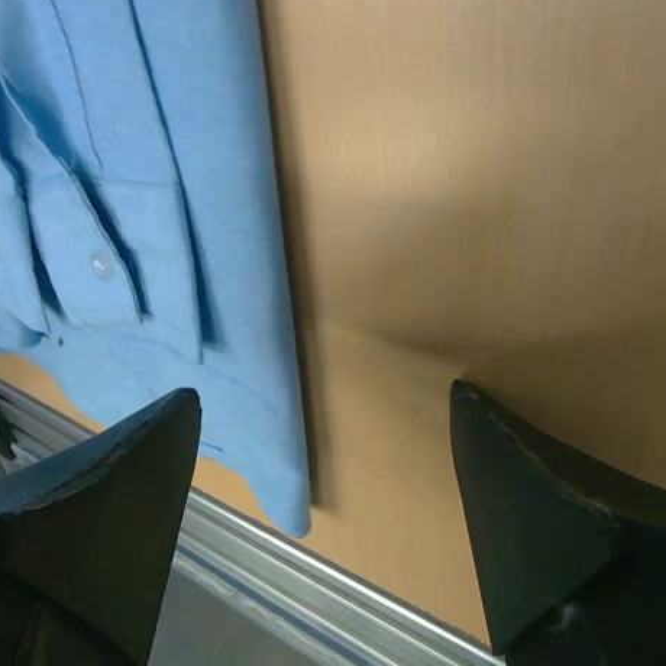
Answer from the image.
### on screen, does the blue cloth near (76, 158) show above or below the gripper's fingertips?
above

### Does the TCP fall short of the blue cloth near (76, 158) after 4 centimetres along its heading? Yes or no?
yes

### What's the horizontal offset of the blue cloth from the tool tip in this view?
7.8 centimetres left

